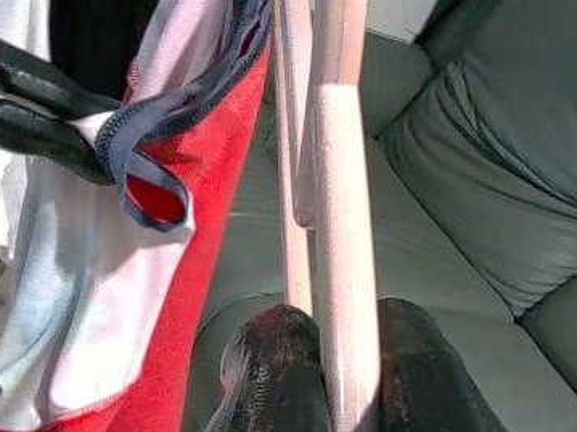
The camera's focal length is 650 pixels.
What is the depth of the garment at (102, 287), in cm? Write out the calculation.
Physical size: about 9.8 cm
Edges: (18, 268), (199, 310)
Apparent size = sqrt((199 - 18)^2 + (310 - 268)^2) = 186 px
Depth = focal length * physical size / apparent size = 650 * 9.8 / 186 = 34.2 cm
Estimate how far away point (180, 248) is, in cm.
31.5
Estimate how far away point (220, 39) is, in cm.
26.9
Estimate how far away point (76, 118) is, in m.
0.283
